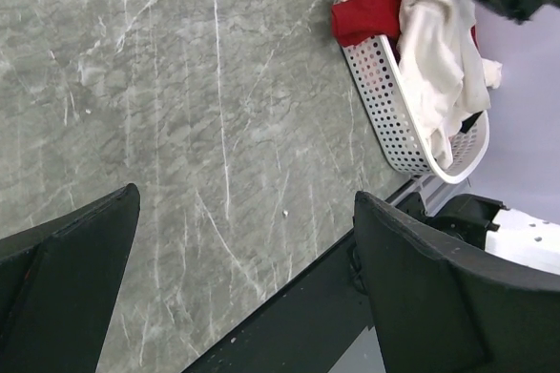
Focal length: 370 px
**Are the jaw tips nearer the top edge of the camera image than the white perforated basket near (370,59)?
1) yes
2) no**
2)

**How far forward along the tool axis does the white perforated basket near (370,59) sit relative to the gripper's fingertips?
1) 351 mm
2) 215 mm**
1)

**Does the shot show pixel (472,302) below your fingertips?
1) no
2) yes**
2)

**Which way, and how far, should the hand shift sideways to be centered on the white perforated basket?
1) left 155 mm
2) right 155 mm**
2)

